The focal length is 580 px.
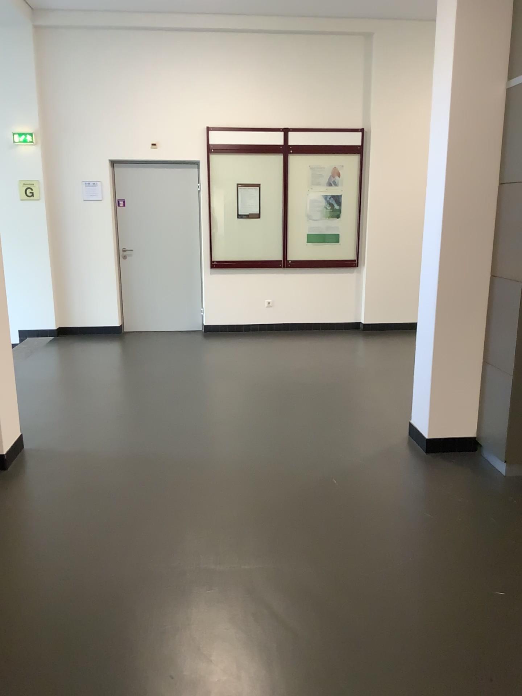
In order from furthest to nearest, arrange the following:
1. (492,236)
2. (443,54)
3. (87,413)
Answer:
(87,413), (492,236), (443,54)

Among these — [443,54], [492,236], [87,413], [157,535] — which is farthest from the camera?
[87,413]

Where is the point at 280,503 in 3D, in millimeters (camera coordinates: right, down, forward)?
(91, 797, 2939)

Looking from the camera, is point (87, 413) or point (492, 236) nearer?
point (492, 236)

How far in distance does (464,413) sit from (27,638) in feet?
8.64

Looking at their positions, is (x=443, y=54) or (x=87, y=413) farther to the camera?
(x=87, y=413)

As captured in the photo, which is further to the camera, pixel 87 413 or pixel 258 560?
pixel 87 413

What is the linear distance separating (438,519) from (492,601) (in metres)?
0.59

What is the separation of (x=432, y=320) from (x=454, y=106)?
118 centimetres

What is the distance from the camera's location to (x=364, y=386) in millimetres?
4844

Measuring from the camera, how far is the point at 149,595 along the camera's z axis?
7.30 feet

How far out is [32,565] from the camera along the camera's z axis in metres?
2.42

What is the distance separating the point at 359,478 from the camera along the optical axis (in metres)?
3.22

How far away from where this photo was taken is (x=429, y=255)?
10.9ft

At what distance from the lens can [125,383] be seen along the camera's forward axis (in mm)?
4922

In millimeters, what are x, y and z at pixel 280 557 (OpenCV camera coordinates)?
(77, 904, 2477)

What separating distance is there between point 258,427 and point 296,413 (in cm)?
38

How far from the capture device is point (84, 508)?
2867 mm

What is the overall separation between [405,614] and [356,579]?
26 centimetres

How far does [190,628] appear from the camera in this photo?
205 centimetres

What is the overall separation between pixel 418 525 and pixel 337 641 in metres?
0.91

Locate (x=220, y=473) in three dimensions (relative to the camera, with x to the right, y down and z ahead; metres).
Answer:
(-0.24, 0.72, 3.26)

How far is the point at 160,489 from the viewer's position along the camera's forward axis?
306cm
